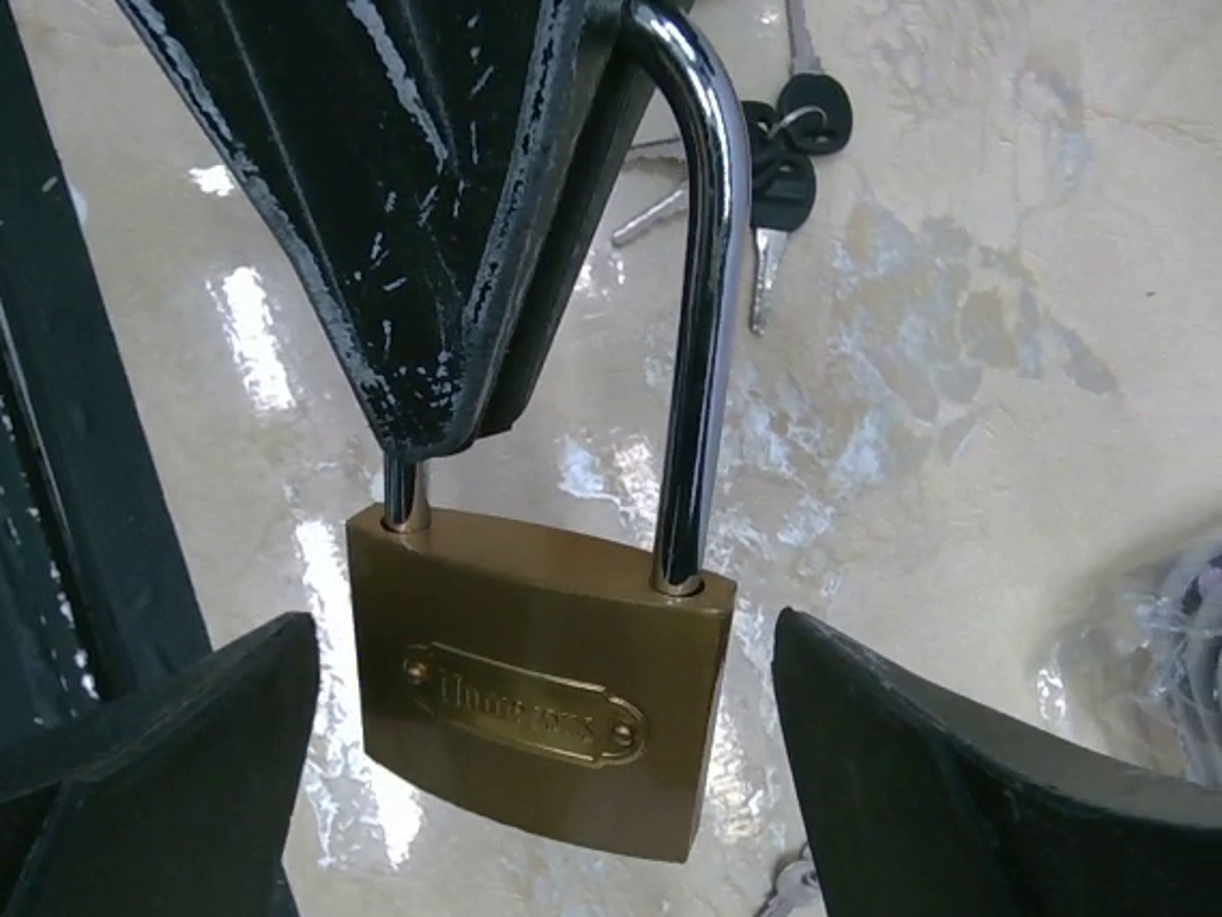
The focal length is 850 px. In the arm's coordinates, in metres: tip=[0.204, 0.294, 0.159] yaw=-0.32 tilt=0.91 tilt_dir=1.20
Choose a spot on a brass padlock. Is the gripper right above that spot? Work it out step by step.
Brass padlock: at (542, 664)
Where the gripper would land: (543, 630)
Error right in the image ~ -0.002 m
Error up in the image ~ -0.002 m
Image right, in the arm's axes = (cos(yaw), sin(yaw)) = (cos(-0.32), sin(-0.32)) = (0.949, -0.315)
Image up, in the arm's axes = (-sin(yaw), cos(yaw)) = (0.315, 0.949)
Move = error right * image right + error up * image up = -0.002 * (0.949, -0.315) + (-0.002) * (0.315, 0.949) = (-0.003, -0.001) m
Target = tip + move = (0.204, 0.294) + (-0.003, -0.001) = (0.201, 0.293) m
Length of the move = sqrt((-0.003)**2 + (-0.001)**2) = 0.003 m
Lined up (within 0.02 m)? 0.003 < 0.02, so yes
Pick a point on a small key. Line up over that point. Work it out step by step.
Small key: at (795, 885)
Where the gripper would land: (543, 630)
Error right in the image ~ 0.098 m
Error up in the image ~ -0.107 m
Image right, in the arm's axes = (cos(yaw), sin(yaw)) = (cos(-0.32), sin(-0.32)) = (0.949, -0.315)
Image up, in the arm's axes = (-sin(yaw), cos(yaw)) = (0.315, 0.949)
Move = error right * image right + error up * image up = 0.098 * (0.949, -0.315) + (-0.107) * (0.315, 0.949) = (0.059, -0.132) m
Target = tip + move = (0.204, 0.294) + (0.059, -0.132) = (0.263, 0.162) m
Length of the move = sqrt(0.059**2 + (-0.132)**2) = 0.145 m
Already lined up (within 0.02 m)? 0.145 >= 0.02, so no
